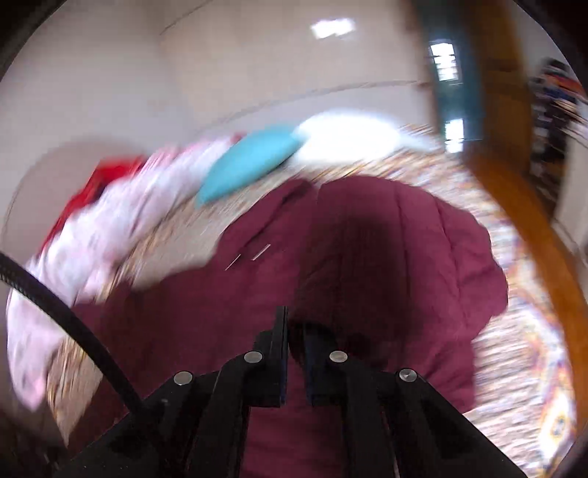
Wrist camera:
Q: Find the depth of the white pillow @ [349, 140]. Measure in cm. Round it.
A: around 66 centimetres
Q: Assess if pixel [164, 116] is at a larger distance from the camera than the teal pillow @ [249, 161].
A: yes
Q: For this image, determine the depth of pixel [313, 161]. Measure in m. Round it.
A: around 0.75 metres
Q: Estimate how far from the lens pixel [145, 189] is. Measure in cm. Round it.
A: around 75 centimetres
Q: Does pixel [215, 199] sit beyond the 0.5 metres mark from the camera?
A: yes
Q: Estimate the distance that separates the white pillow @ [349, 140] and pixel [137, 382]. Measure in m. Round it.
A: around 0.83 metres
